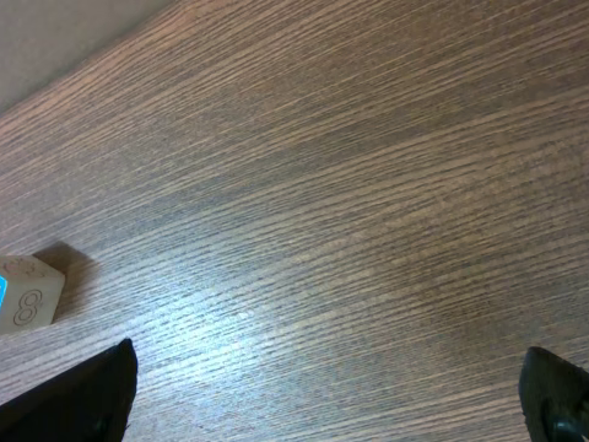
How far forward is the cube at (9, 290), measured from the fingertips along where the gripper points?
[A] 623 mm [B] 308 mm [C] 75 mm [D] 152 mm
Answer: [C] 75 mm
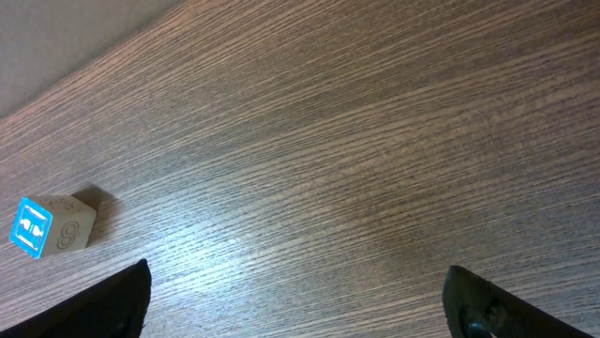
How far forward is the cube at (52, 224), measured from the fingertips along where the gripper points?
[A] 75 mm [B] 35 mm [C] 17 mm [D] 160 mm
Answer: [A] 75 mm
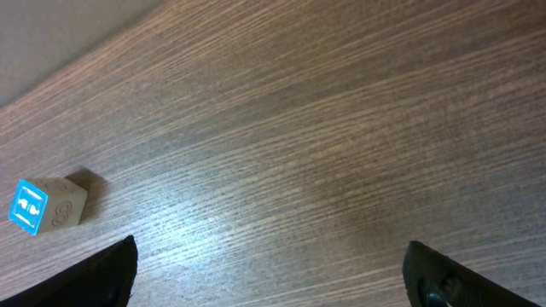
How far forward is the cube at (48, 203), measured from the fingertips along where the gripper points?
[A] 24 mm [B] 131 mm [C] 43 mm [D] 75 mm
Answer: [D] 75 mm
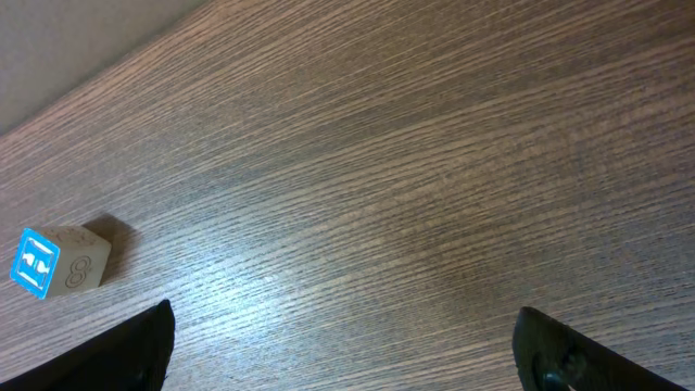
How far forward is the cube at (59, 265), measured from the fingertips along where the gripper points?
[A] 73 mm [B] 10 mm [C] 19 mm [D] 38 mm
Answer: [A] 73 mm
